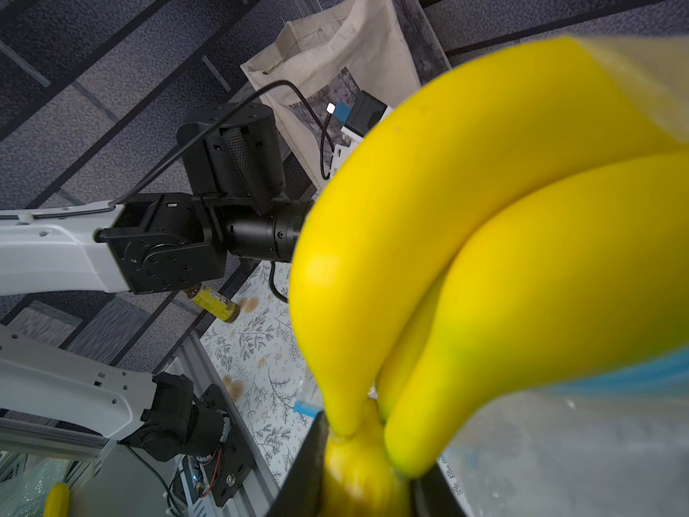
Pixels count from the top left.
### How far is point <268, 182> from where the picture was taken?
0.242m

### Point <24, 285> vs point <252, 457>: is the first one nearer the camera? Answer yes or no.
yes

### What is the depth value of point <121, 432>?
0.374m

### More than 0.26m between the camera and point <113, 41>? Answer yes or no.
yes

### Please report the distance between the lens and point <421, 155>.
0.049m

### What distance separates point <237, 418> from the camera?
0.492m

